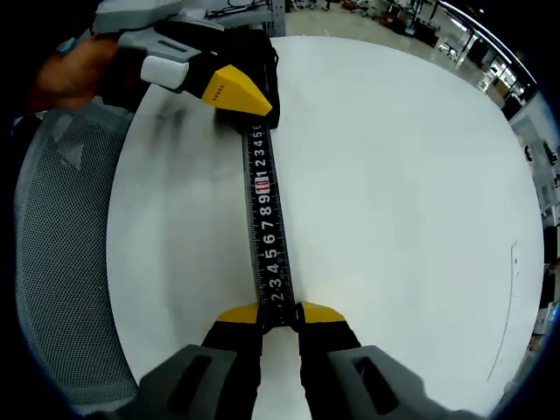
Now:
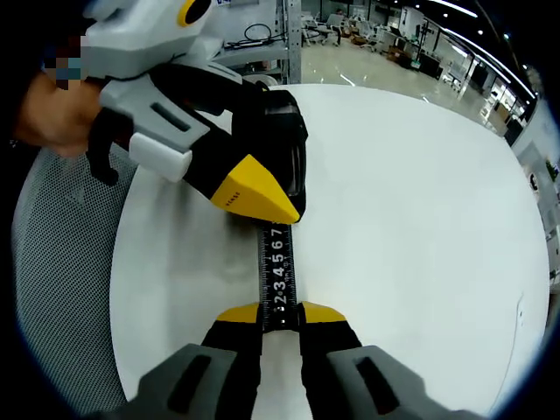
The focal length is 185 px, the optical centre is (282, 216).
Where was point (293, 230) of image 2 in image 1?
[272, 135]
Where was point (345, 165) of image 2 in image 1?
[320, 92]
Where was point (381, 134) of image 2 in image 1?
[356, 72]
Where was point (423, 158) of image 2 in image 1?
[399, 93]
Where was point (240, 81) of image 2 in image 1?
[222, 29]
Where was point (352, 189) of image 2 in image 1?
[327, 108]
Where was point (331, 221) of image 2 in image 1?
[308, 131]
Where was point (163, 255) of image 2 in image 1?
[157, 178]
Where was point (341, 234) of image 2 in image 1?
[318, 140]
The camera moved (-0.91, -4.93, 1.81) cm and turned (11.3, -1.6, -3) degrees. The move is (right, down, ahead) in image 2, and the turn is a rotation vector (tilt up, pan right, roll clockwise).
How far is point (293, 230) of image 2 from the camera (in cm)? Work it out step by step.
In image 1: (272, 135)
Lens distortion: too large to triangulate
Estimated depth ≈ 14.9 cm
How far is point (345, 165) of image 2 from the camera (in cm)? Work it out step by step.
In image 1: (320, 92)
Lens distortion: too large to triangulate
Estimated depth ≈ 17.6 cm
